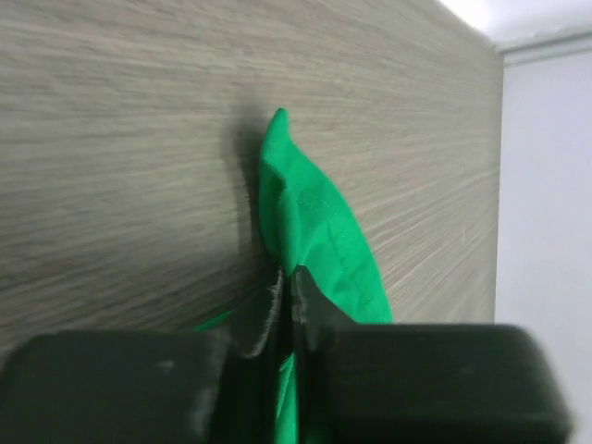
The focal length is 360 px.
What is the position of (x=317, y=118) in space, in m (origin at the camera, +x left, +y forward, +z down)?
(-0.010, 0.168, -0.049)

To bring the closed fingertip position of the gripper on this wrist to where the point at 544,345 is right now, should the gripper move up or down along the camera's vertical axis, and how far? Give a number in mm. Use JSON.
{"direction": "down", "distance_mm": 167}

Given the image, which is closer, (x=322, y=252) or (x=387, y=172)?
(x=322, y=252)

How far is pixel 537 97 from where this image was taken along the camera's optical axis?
496mm

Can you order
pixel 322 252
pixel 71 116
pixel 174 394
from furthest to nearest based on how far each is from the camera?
pixel 322 252 > pixel 71 116 > pixel 174 394

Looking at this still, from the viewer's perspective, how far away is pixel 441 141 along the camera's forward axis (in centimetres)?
30.1

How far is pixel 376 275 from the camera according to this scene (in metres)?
0.19

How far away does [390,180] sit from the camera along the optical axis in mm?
230

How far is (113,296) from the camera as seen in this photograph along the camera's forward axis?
0.330ft

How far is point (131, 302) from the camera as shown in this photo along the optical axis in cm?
10.5

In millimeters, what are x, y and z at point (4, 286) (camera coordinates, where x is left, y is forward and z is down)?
(66, 81, 14)

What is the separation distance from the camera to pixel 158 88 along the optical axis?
0.353 ft

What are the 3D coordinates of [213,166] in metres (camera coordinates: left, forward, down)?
(0.029, 0.124, -0.020)

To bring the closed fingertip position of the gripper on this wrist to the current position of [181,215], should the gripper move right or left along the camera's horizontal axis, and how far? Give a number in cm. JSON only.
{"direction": "left", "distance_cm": 3.3}

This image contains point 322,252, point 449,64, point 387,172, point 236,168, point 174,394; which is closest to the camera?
point 174,394

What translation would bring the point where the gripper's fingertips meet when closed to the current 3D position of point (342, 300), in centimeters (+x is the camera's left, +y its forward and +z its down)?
(-2.5, 2.4, 1.8)

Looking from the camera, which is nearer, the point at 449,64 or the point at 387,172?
the point at 387,172

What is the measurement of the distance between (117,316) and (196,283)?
0.03 meters

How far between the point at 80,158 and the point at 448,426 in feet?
0.32

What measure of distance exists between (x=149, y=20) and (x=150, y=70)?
1.4cm

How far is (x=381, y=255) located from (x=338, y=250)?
66 mm

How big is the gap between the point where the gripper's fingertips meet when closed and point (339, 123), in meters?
0.08

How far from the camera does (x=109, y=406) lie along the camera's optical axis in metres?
0.03

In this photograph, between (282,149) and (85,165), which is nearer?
(85,165)

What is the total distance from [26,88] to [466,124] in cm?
36.3

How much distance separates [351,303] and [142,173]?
0.12 meters

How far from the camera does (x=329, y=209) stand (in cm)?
16.3
